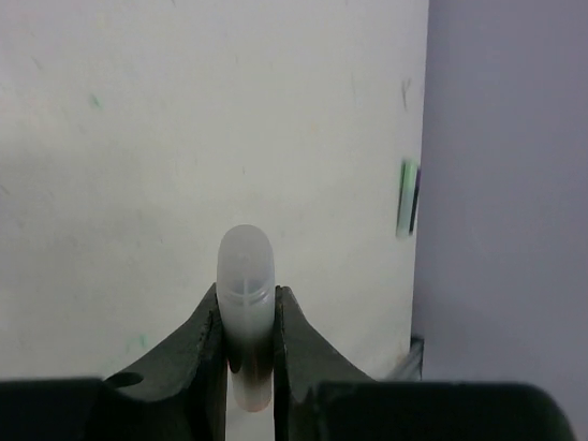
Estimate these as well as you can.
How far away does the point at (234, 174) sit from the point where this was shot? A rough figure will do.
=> In this image, the depth of the point at (234, 174) is roughly 325 millimeters.
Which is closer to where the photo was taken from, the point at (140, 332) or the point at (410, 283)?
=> In the comparison between the point at (140, 332) and the point at (410, 283), the closer to the camera is the point at (140, 332).
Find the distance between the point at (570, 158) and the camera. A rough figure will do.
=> From the viewpoint of this photo, the point at (570, 158) is 637 millimeters away.
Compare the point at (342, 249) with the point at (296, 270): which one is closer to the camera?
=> Comparing the point at (342, 249) with the point at (296, 270), the nearer to the camera is the point at (296, 270).
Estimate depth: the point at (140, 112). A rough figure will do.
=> Seen from the camera, the point at (140, 112) lies at a depth of 249 millimeters.
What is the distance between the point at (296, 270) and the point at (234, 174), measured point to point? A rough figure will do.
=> A string stretched from the point at (296, 270) to the point at (234, 174) would measure 133 millimeters.
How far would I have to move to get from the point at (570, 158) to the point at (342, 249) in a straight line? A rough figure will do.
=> The vector from the point at (570, 158) to the point at (342, 249) has a length of 409 millimeters.
